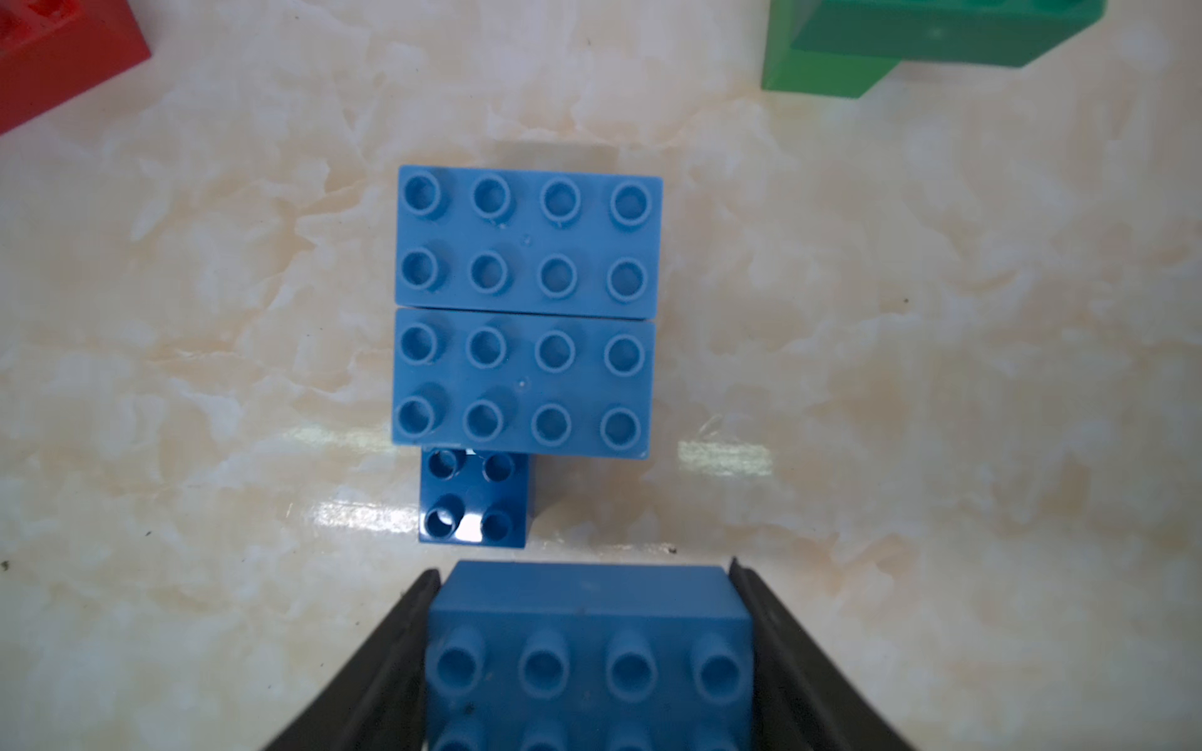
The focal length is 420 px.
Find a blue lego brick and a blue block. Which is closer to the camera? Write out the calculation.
Blue lego brick: at (515, 241), depth ≈ 10.0 cm
Blue block: at (582, 658), depth ≈ 7.7 cm
Comparison: 7.7 < 10.0
Answer: blue block
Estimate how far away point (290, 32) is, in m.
0.14
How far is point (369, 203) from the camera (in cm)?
14.0
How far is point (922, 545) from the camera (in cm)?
14.4
